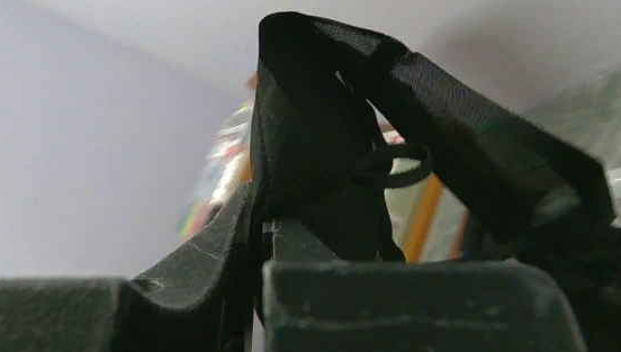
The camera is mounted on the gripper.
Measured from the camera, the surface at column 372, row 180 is 5.6 in away.
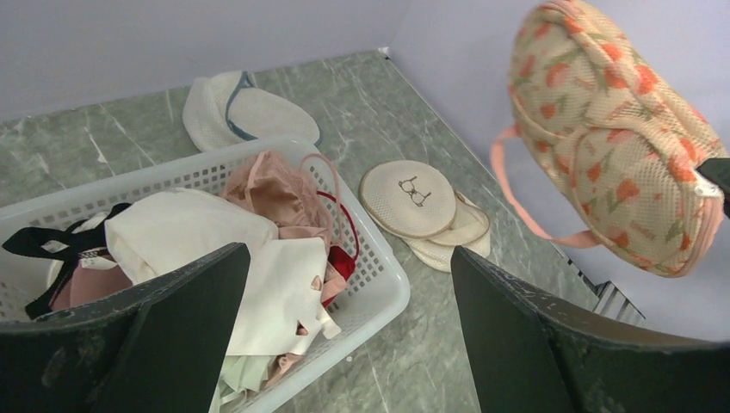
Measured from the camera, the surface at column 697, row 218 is 11.0 in away.
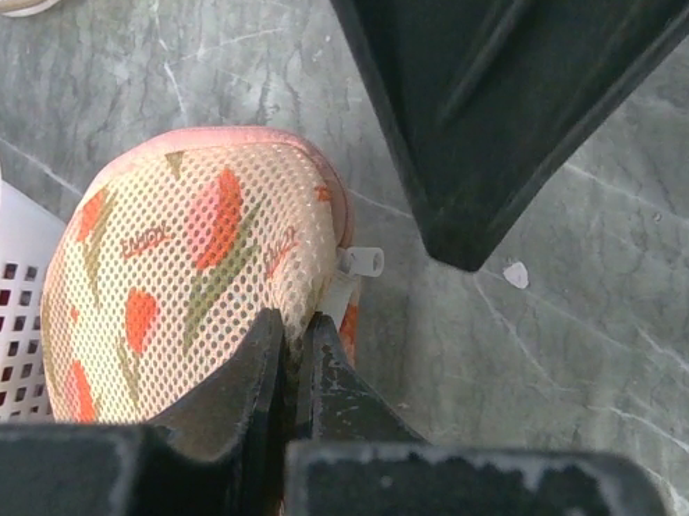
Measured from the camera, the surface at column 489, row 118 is 4.4 in away.
